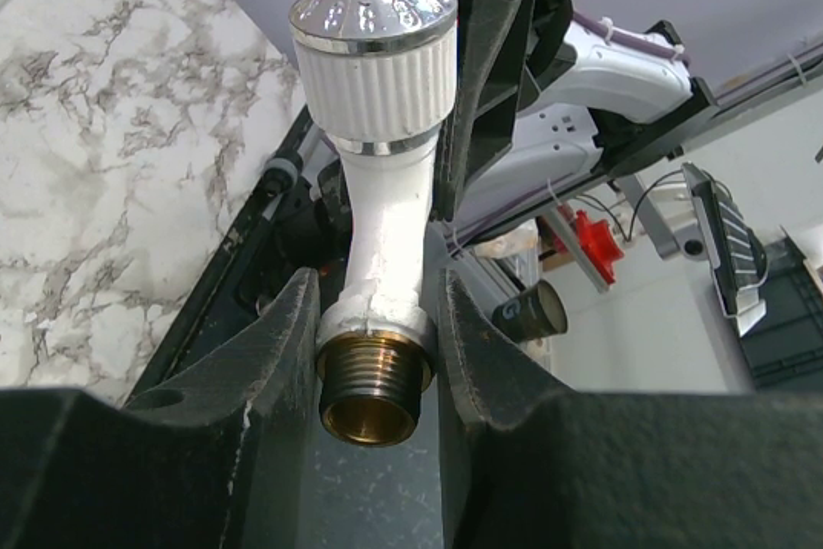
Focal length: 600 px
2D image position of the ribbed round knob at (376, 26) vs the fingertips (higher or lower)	higher
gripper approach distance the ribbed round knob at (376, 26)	25 millimeters
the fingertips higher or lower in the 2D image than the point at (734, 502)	higher
